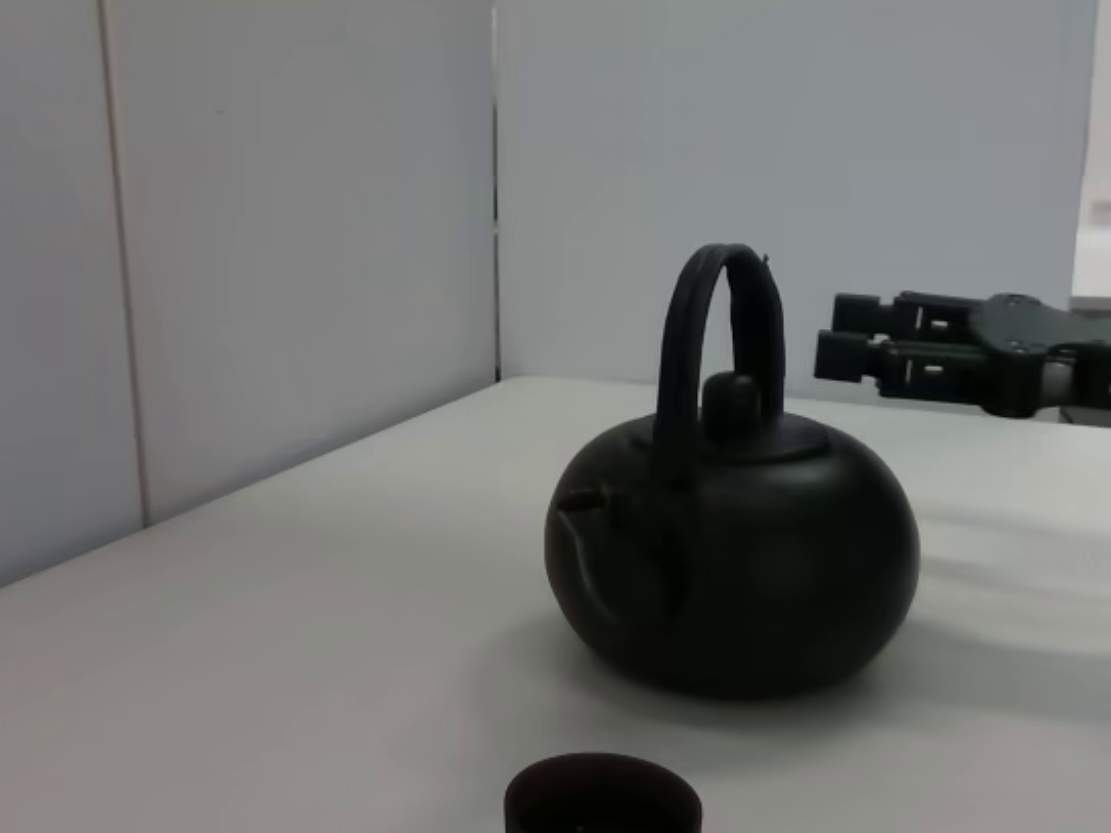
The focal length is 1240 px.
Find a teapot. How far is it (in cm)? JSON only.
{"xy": [735, 543], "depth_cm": 41.2}
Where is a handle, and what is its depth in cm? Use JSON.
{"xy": [758, 312], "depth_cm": 46.7}
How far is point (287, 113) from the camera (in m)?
0.730
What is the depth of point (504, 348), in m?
1.000
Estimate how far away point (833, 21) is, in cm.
83.1
